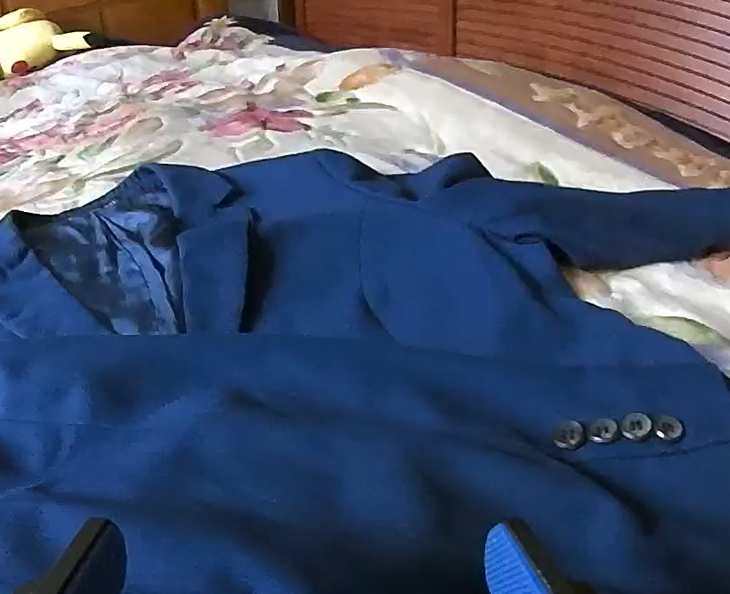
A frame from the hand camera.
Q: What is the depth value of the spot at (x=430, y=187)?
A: Roughly 15.0 inches from the viewpoint.
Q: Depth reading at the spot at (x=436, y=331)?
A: The depth is 9.7 inches.
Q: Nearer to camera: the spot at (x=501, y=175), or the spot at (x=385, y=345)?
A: The spot at (x=385, y=345), it seems.
